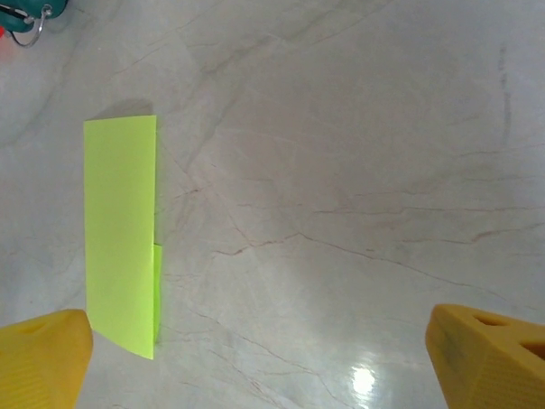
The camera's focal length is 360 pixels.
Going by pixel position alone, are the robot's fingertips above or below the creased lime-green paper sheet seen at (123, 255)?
The robot's fingertips appear below the creased lime-green paper sheet seen at (123, 255) in the image.
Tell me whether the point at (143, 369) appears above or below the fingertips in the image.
In the image, the point at (143, 369) is below the fingertips.
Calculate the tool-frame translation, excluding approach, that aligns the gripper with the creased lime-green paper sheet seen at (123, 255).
Move 112 millimetres to the left and 107 millimetres down.
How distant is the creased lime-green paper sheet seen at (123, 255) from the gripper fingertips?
235 millimetres from the fingertips.
